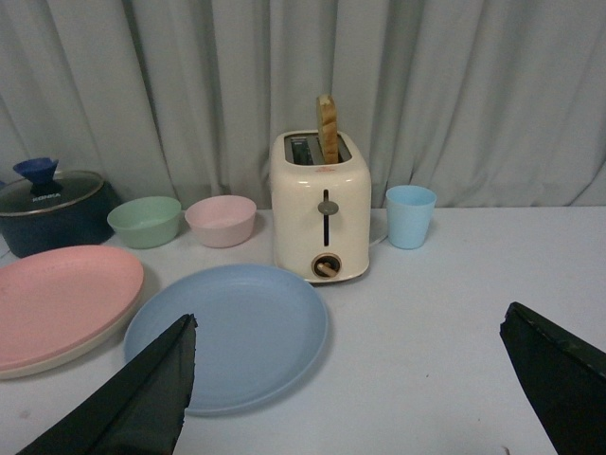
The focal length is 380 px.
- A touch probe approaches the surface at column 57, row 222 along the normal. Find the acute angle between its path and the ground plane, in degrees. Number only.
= 5
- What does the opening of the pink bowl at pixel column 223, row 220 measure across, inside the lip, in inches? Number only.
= 4.2
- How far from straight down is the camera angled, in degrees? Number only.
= 60
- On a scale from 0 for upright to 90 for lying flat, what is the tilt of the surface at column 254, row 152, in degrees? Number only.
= 6
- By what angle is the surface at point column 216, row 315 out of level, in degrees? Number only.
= 1
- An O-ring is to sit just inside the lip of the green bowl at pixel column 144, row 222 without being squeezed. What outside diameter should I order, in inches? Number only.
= 4.1
